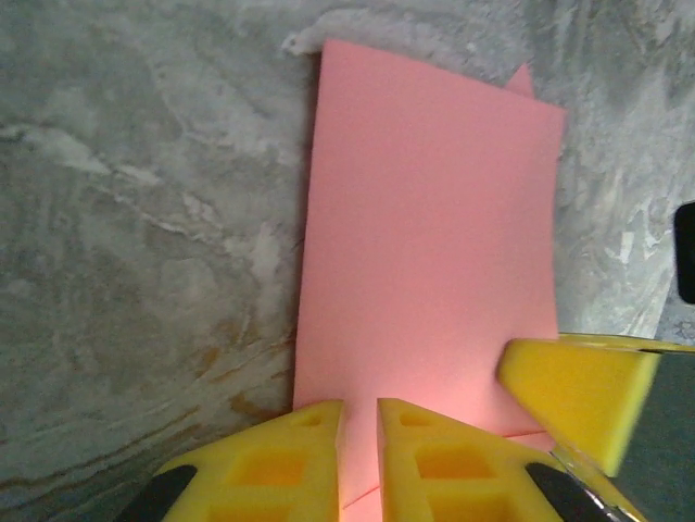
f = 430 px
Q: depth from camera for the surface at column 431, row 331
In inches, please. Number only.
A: 4.3
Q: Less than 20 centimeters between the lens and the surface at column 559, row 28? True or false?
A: true
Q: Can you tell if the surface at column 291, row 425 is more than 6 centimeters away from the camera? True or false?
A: true
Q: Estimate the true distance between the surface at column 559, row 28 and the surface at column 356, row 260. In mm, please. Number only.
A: 98
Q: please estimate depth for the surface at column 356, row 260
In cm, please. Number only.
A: 8.8
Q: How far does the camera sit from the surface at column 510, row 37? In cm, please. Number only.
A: 10.8
